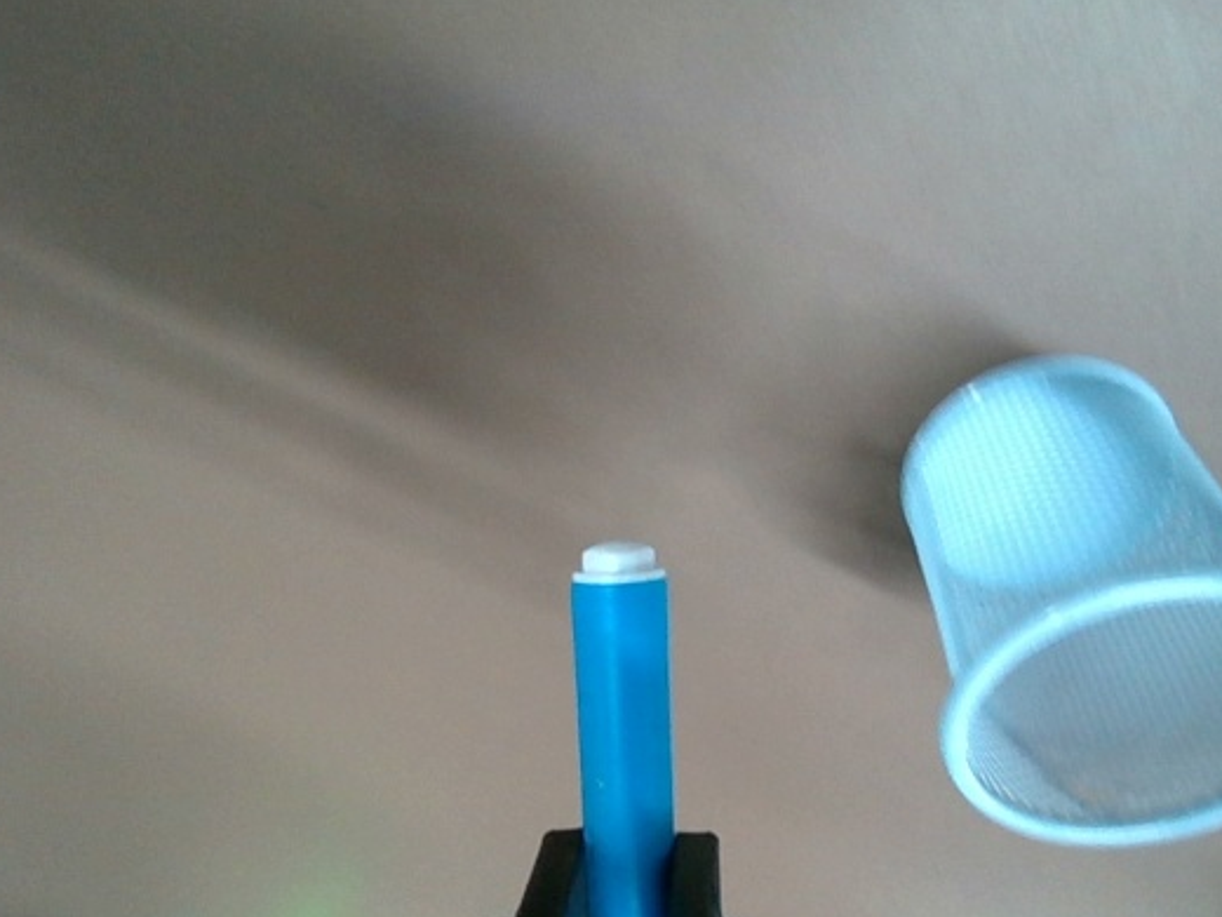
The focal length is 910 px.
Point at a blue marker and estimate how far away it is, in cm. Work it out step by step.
Location: (619, 593)
Edges: (585, 828), (672, 824)
Span in the image = √((672 - 585)² + (828 - 824)²) = 87 px
True span ≈ 1.4 cm
Depth = focal length × true span / span in the image = 910 × 1.4 / 87 = 14.6 cm
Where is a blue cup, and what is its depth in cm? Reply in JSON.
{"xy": [1150, 687], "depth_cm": 24.9}
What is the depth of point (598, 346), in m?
0.26
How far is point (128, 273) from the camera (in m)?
0.25
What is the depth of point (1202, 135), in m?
0.21
